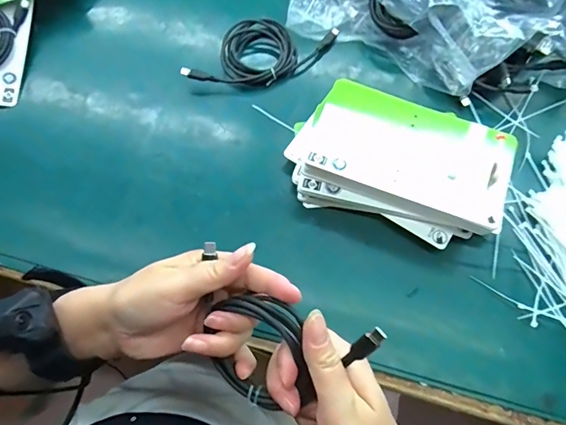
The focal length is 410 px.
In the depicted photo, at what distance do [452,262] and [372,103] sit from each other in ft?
0.566

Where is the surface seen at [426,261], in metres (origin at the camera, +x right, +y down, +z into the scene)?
(0.137, 0.047, 0.389)

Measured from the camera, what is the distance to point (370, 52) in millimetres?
481

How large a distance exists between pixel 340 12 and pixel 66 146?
1.139ft

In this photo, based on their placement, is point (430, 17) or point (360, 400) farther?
point (430, 17)

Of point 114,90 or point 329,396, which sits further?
point 114,90

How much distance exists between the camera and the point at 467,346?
354mm

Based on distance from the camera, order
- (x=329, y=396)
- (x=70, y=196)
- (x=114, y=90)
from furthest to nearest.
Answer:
(x=114, y=90) > (x=70, y=196) > (x=329, y=396)

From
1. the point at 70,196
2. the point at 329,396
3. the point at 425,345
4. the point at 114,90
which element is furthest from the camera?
the point at 114,90

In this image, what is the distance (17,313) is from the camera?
0.241 meters

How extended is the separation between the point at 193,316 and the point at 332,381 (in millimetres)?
108

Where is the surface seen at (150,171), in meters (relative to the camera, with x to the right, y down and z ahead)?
(-0.134, -0.041, 0.408)

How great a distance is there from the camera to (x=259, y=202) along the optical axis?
40.6 cm

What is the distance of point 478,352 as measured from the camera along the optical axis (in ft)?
1.154

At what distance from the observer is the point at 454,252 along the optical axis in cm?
39.3

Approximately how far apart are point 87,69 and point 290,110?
0.754 ft

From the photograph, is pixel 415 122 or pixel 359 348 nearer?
pixel 359 348

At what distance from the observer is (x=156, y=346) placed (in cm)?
28.5

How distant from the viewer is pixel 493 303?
37.2cm

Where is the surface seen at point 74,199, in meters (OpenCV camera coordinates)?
(-0.203, -0.013, 0.395)

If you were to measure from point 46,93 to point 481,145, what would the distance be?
0.449 m

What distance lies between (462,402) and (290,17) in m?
0.444

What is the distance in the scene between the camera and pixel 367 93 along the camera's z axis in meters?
0.400
